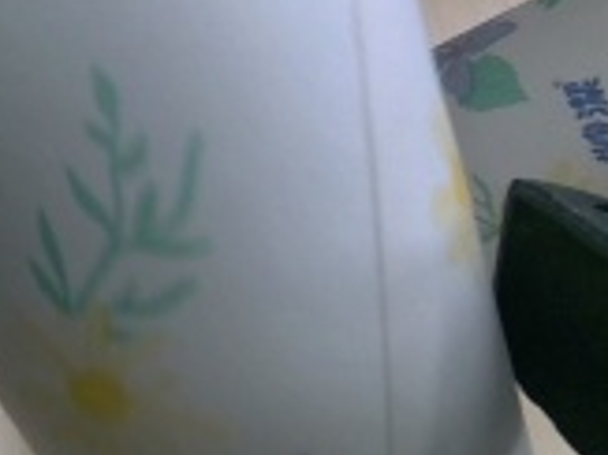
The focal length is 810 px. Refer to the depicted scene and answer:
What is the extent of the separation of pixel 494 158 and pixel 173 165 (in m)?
0.101

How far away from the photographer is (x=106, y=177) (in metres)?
0.062

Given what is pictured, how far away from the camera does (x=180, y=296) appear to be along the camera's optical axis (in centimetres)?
6.8

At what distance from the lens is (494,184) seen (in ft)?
0.506

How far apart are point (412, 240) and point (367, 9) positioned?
0.068 feet

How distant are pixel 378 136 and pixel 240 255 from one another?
0.016 m

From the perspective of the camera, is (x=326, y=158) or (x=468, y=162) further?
(x=468, y=162)

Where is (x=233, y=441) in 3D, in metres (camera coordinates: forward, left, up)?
(0.074, 0.006, -0.019)

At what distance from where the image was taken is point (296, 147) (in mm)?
67

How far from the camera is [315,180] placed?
6.8 cm

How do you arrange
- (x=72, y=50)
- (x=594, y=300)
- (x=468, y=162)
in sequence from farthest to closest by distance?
(x=468, y=162) → (x=594, y=300) → (x=72, y=50)

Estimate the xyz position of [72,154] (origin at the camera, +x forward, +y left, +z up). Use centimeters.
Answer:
(6.1, 1.8, 0.6)

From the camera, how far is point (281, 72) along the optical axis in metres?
0.065

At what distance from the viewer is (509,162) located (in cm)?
15.2

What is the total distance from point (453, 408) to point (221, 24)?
0.044 meters

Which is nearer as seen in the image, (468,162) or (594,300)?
(594,300)

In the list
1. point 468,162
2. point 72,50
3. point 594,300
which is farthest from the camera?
point 468,162

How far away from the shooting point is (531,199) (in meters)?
0.096

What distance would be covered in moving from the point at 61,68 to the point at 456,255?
4.2 centimetres

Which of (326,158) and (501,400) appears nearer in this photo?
(326,158)

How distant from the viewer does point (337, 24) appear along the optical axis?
0.221ft

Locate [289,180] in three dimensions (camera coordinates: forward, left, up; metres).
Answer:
(0.067, 0.001, 0.004)
